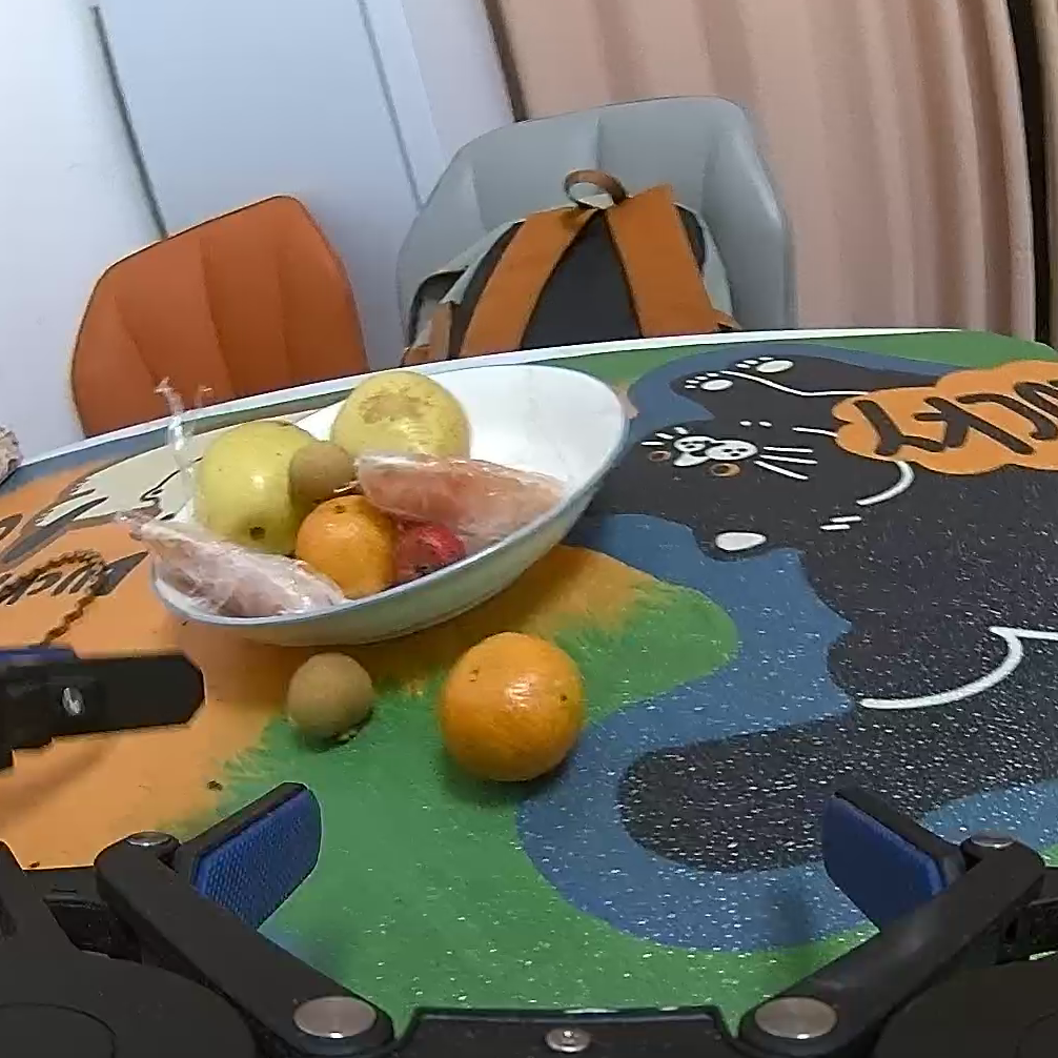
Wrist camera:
Does the small brown kiwi measure less than 7 centimetres from side to side?
Yes.
depth from camera for the white bowl
No need to be exact. Say it as you would aloud.
Thirty-three centimetres.
distance from camera to the small brown kiwi? No need to be exact. Say it as you would aloud.
Twenty-three centimetres.
Estimate the camera's range to the colourful cat-print mat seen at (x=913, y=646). No need to be exact. Say it as you would aloud.
Twenty-two centimetres.
